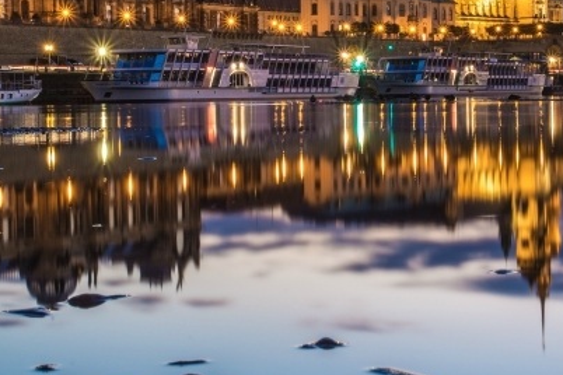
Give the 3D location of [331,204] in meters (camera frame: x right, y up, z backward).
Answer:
(0.73, -0.26, -20.25)

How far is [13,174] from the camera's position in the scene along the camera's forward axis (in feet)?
82.2

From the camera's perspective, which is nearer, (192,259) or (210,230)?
(192,259)

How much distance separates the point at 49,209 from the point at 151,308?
771 centimetres

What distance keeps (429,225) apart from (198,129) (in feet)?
92.9

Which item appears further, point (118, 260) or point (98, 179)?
point (98, 179)

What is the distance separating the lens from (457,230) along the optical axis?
16888 millimetres

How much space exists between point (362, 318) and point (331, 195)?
10617 millimetres

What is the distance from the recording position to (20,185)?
22.6m

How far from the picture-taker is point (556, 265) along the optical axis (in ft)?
45.3

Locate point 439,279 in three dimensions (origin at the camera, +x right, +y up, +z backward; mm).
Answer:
(1487, -864, -13000)

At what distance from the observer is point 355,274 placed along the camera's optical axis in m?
13.4

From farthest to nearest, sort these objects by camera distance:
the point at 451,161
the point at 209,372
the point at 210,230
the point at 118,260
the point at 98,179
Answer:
the point at 451,161 → the point at 98,179 → the point at 210,230 → the point at 118,260 → the point at 209,372

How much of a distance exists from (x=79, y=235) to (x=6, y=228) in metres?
1.09

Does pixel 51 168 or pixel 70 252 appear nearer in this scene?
pixel 70 252

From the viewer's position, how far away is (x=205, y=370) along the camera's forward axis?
30.8 feet

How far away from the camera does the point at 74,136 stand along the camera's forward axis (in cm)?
4010

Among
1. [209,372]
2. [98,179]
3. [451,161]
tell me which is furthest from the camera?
[451,161]

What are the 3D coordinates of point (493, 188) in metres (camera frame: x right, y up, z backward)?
(3.50, -0.01, -22.62)

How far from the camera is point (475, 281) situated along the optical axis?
1282 cm

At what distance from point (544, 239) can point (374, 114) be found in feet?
158

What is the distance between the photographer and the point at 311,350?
9.99 m

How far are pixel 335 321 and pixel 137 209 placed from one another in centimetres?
850
